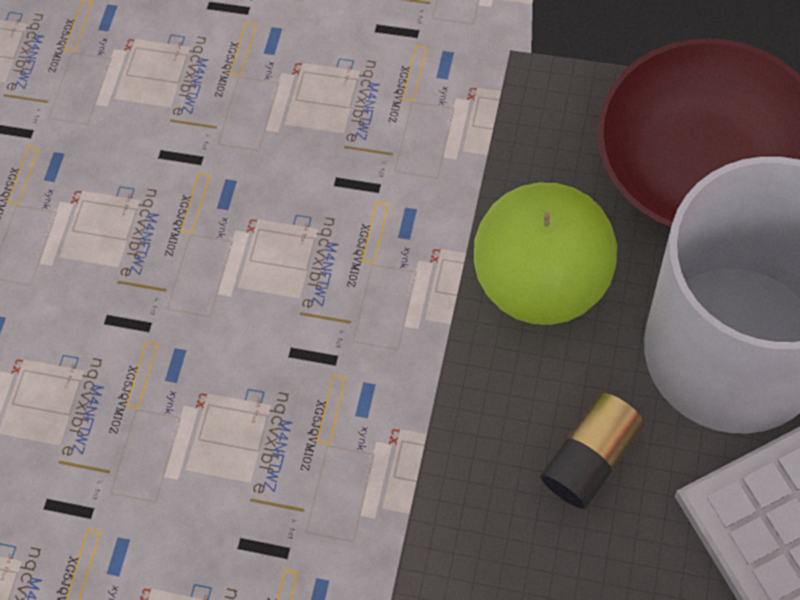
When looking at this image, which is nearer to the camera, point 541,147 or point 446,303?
point 541,147

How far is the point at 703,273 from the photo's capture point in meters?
0.65

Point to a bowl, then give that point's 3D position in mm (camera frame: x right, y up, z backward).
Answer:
(695, 119), at (157, 96, -686)

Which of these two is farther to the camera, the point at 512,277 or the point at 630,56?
the point at 630,56

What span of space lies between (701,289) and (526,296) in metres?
0.10

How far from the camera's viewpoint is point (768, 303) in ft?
2.11

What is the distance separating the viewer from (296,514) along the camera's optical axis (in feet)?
5.16

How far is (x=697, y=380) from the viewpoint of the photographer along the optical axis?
0.58 metres

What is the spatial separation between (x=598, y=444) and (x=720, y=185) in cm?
13.1

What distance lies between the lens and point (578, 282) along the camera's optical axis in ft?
1.98

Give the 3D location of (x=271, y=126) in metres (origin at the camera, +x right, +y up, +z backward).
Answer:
(-0.178, 0.241, -1.794)

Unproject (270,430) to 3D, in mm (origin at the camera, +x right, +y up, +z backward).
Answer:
(-162, -163, -1619)

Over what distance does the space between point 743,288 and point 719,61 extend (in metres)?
0.12

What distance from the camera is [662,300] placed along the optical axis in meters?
0.57

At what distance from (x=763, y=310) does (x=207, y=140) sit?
1257 mm

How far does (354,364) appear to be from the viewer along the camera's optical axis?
1645 millimetres

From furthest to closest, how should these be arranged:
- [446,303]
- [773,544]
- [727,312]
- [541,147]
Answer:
[446,303] → [541,147] → [727,312] → [773,544]

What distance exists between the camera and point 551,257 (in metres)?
0.60
